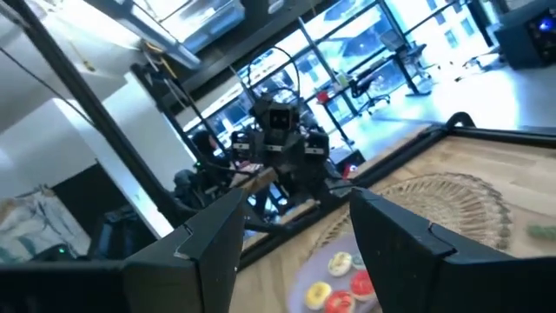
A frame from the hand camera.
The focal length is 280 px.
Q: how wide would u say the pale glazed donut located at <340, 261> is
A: Around 0.041 m
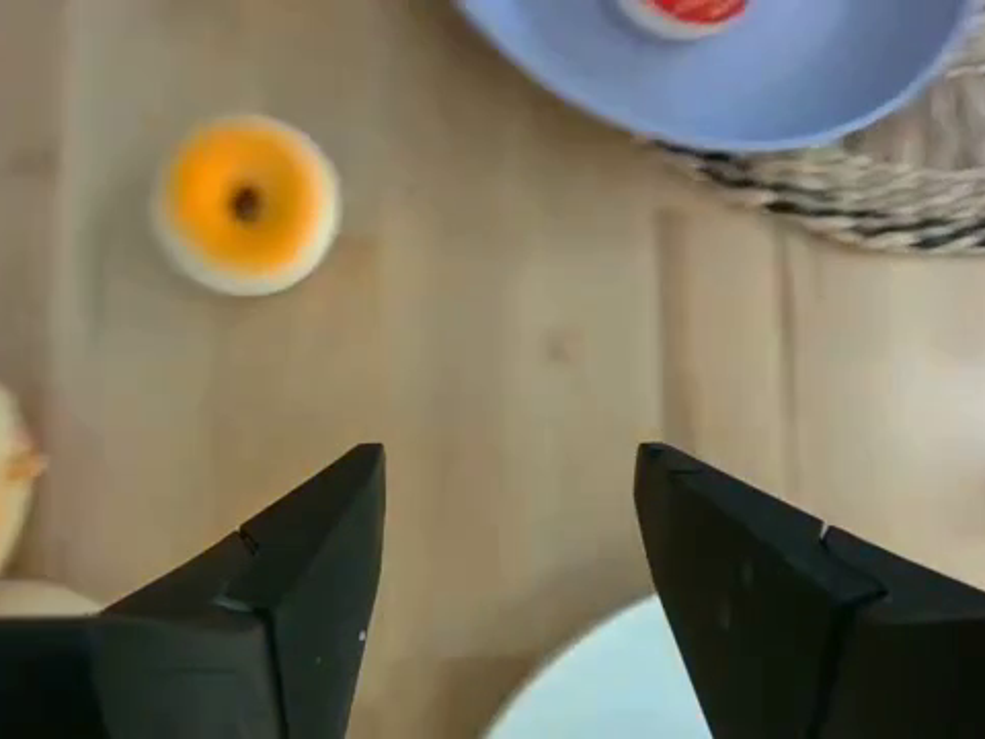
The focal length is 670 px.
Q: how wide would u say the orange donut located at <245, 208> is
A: Around 0.045 m
